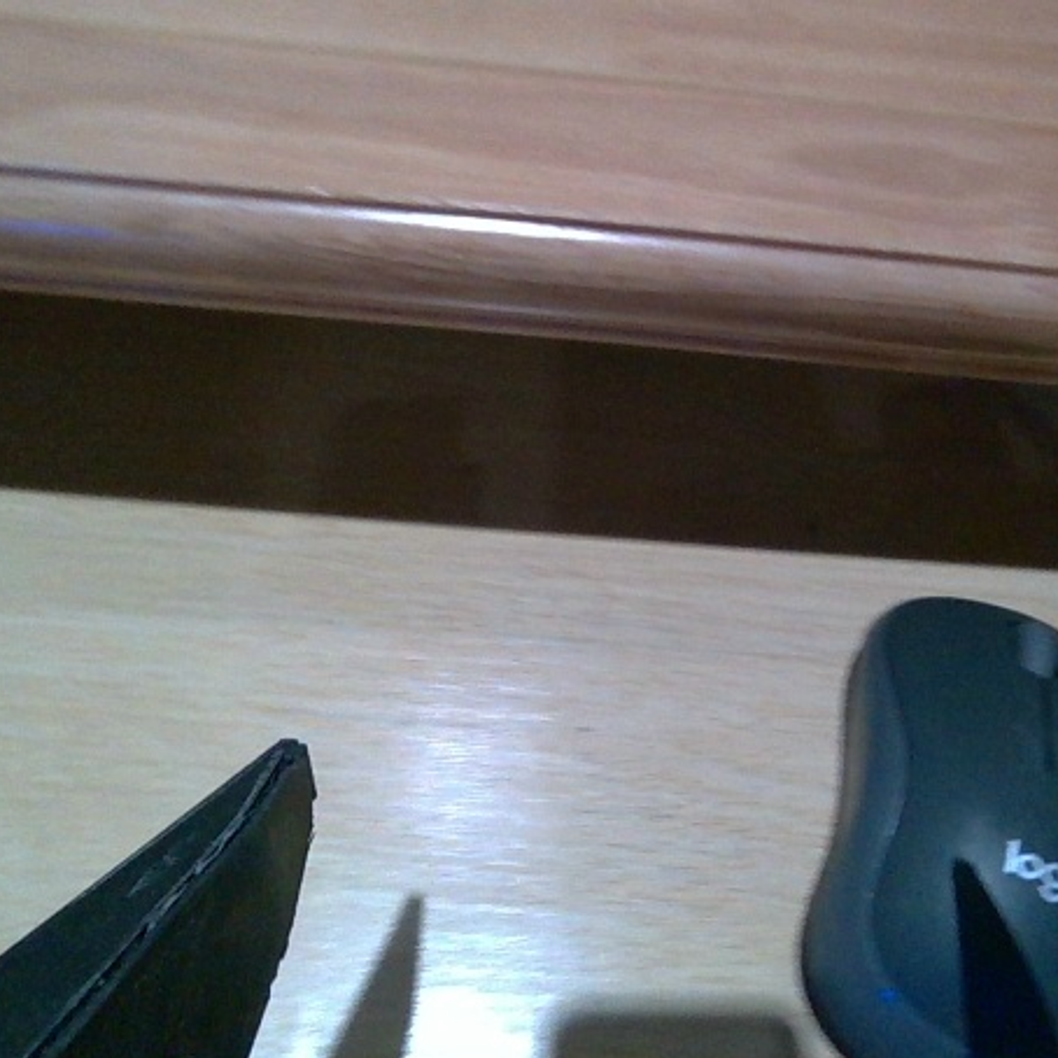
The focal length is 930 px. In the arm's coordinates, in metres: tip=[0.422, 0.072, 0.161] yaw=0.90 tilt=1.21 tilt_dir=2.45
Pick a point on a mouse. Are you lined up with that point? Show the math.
Mouse: pixel (965, 979)
Spot straight below the gripper: (617, 980)
Error right in the image: about 0.050 m
Error up in the image: about -0.005 m
Image right, in the arm's axes = (cos(yaw), sin(yaw)) = (cos(0.90), sin(0.90)) = (0.622, 0.783)
Image up, in the arm's axes = (-sin(yaw), cos(yaw)) = (-0.783, 0.622)
Move = error right * image right + error up * image up = 0.050 * (0.622, 0.783) + (-0.005) * (-0.783, 0.622) = (0.035, 0.036) m
New position = tip + move = (0.422, 0.072) + (0.035, 0.036) = (0.457, 0.108) m
Distance to move = sqrt(0.035^2 + 0.036^2) = 0.050 m
Lined up (within 0.02 m)? 0.050 >= 0.02, so no
